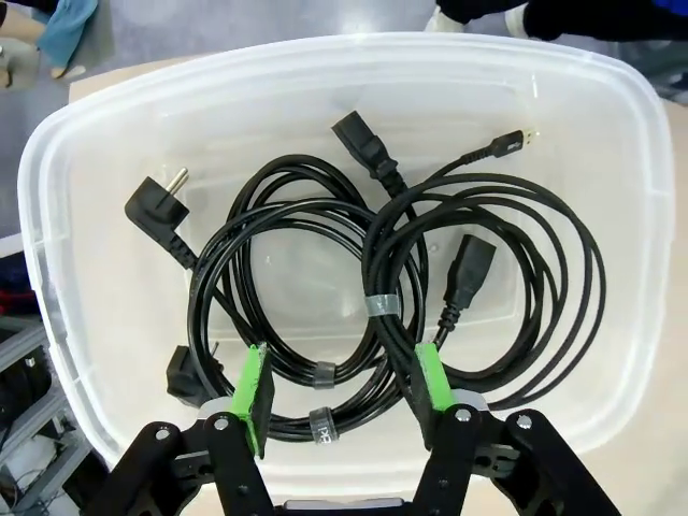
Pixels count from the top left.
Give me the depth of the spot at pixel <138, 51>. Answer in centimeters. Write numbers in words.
one hundred five centimetres
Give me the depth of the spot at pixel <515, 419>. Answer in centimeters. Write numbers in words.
ten centimetres
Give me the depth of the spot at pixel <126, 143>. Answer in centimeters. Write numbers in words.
nineteen centimetres
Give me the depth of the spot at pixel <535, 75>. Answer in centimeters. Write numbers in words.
fifteen centimetres
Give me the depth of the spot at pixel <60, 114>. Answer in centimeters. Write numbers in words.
fourteen centimetres
